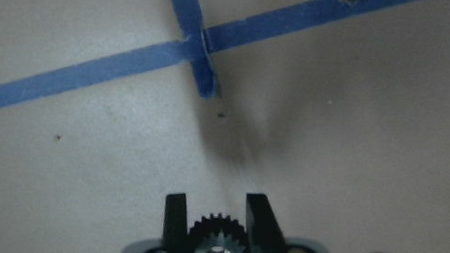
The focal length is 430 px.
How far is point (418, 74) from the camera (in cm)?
16.5
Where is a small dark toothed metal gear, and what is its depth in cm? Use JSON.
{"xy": [218, 241], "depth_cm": 14.5}
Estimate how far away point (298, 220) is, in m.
0.188
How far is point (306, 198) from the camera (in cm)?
18.4
